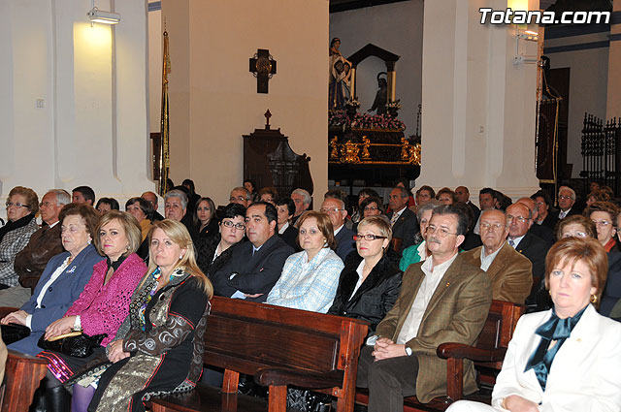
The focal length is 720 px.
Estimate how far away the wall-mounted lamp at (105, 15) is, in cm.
732.4
